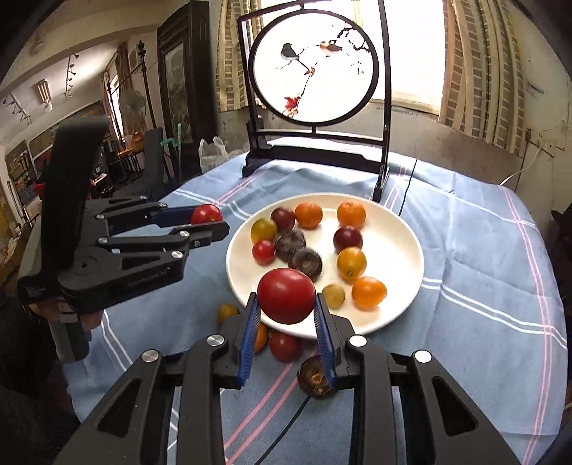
**How far away from the viewer does the point at (x=410, y=134) sit? Reply in plain English.**
Depth: 87.3 cm.

**Give the depth of the point at (x=217, y=292) relative to the camera. Reply in plain English.**
The camera is 27.3 cm from the point at (x=217, y=292).

**Depth estimate for the point at (x=218, y=373), please. Reply in plain English.**
That's 6.2 cm.

**How far is the point at (x=99, y=225) from me, looking through this camera? Reply in plain English.**
Close to 11.8 cm.

**I need to know if the point at (x=281, y=67) is closer than 21 cm to the camera. Return a boolean.**
False

**Say which is nearer to the lens: the point at (x=420, y=124) or the point at (x=355, y=193). Reply in plain English.**
The point at (x=355, y=193) is closest.

**how far is it the point at (x=410, y=134) to the point at (x=355, y=193)
Reply in plain English.**
Roughly 76.9 cm.

**Can you measure the point at (x=99, y=225) to the point at (x=281, y=67)? Reply in plain English.**
I get 48.6 cm.

